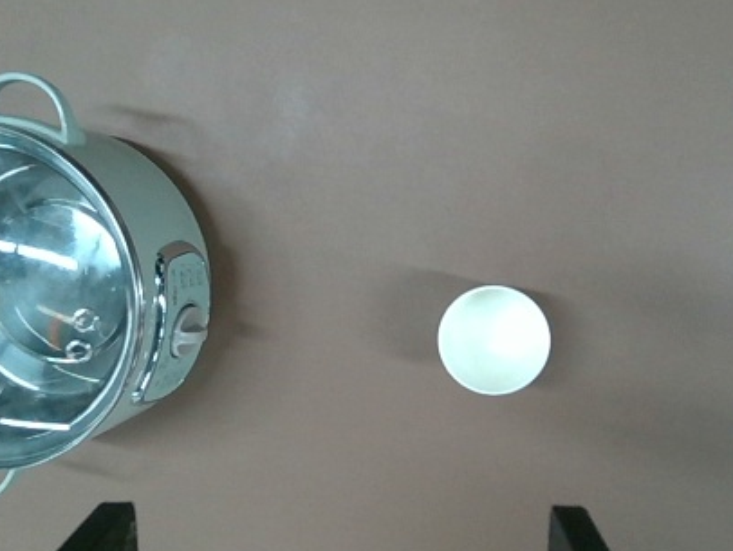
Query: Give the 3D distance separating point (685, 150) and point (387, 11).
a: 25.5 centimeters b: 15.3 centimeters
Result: a
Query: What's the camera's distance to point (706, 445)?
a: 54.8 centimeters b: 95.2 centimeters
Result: a
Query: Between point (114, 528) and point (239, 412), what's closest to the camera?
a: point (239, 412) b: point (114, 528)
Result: b
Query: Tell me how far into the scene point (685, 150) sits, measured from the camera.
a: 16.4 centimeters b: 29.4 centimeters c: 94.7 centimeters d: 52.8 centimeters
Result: d
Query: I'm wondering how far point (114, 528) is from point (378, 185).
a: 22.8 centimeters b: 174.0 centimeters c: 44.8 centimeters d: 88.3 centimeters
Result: c
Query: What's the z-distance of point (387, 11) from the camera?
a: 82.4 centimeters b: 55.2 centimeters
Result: b
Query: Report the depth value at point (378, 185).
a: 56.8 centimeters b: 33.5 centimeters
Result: a
